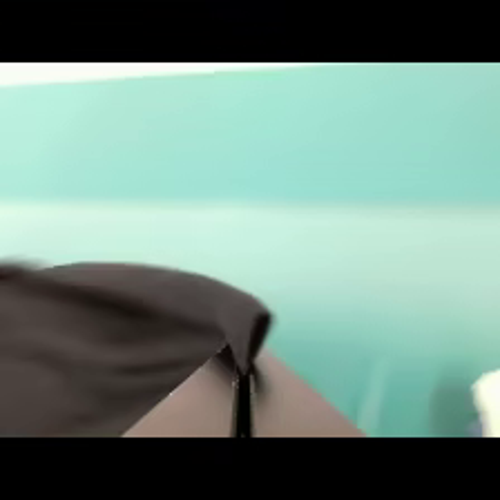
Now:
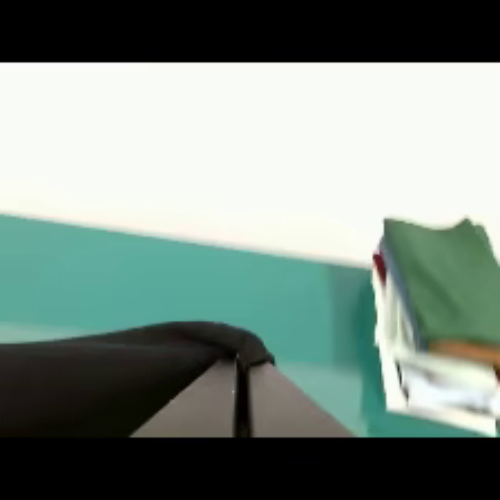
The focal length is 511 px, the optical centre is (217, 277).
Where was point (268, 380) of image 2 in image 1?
on the gripper
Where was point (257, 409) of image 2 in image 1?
on the gripper
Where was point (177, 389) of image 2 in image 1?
on the gripper
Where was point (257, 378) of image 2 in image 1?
on the gripper
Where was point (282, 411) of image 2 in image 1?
on the gripper
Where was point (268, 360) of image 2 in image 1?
on the gripper
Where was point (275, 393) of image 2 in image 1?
on the gripper
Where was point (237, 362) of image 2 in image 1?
on the gripper
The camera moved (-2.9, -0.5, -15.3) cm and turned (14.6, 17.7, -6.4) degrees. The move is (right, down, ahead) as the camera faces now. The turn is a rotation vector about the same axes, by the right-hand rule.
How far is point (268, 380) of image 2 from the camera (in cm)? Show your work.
Same point in image 1: it moves with the camera, so can't triangulate
Depth by eye ≈ 13.1 cm
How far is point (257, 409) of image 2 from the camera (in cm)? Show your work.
Same point in image 1: it moves with the camera, so can't triangulate
Depth by eye ≈ 11.8 cm
